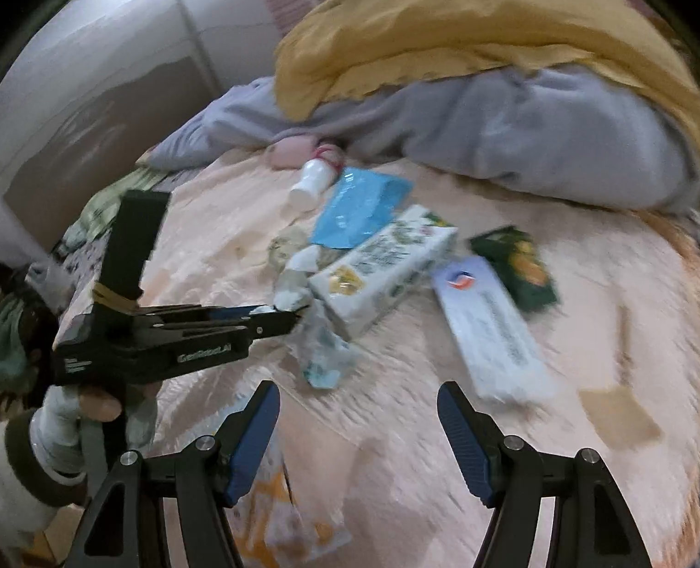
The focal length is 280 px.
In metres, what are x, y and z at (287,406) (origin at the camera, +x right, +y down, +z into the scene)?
(-0.045, 0.087, 0.187)

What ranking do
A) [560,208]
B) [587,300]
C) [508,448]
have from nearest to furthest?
1. [508,448]
2. [587,300]
3. [560,208]

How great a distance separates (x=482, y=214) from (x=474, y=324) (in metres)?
0.143

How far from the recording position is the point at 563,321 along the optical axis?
0.517ft

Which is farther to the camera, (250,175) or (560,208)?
(250,175)

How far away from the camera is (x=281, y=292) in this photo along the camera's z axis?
0.752 feet

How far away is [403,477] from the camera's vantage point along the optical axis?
0.130 metres

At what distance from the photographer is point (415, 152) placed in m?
0.318

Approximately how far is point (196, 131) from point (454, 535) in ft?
3.724

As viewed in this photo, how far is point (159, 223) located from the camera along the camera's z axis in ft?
0.398

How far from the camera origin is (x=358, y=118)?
0.341 m

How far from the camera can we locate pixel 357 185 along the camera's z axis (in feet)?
0.933

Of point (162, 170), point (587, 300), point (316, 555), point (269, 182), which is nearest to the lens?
point (316, 555)

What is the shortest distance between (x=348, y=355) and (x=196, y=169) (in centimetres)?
90.8

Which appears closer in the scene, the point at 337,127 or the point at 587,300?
the point at 587,300

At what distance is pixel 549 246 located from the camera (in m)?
0.201

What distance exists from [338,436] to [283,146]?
0.465 m

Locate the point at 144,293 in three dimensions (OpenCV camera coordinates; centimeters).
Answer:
(-31.6, 0.6, 35.4)

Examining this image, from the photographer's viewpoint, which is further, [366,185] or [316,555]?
[366,185]

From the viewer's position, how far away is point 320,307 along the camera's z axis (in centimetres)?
20.0

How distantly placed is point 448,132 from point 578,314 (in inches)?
8.91

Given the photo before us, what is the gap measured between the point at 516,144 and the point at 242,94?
1.077 meters

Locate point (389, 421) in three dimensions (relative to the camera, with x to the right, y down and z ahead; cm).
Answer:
(2.5, 8.5, 16.0)
